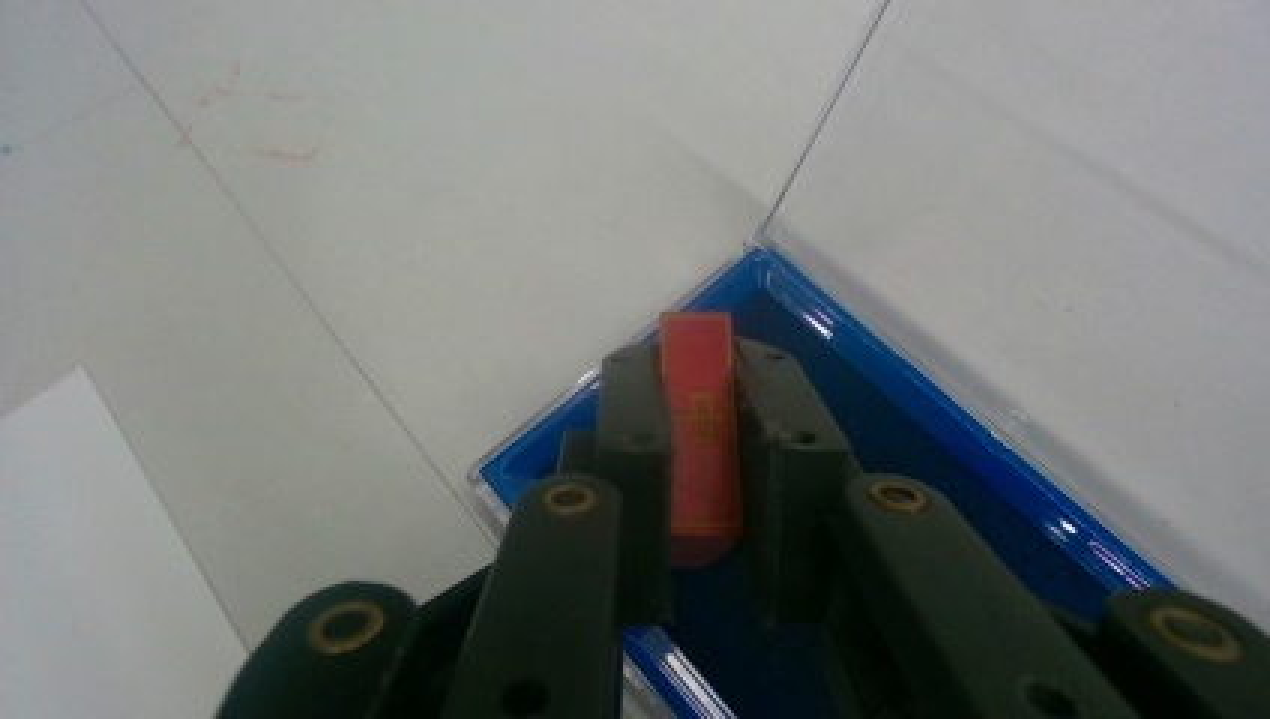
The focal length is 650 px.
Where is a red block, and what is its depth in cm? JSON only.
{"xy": [699, 372], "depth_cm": 10.0}
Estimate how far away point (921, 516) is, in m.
0.067
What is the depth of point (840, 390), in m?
0.138
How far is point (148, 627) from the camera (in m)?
0.135
